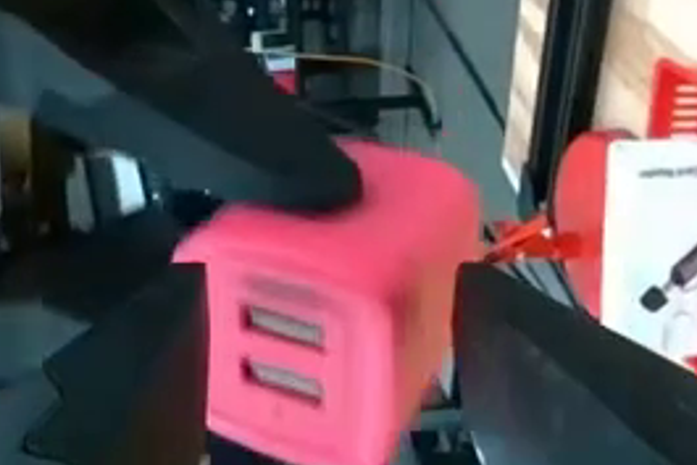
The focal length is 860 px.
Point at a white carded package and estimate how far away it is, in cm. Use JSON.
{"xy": [687, 182], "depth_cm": 41.3}
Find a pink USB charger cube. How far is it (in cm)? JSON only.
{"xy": [324, 282], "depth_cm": 10.6}
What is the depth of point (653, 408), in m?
0.068
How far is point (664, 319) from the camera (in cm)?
43.5
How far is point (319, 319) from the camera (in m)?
0.108
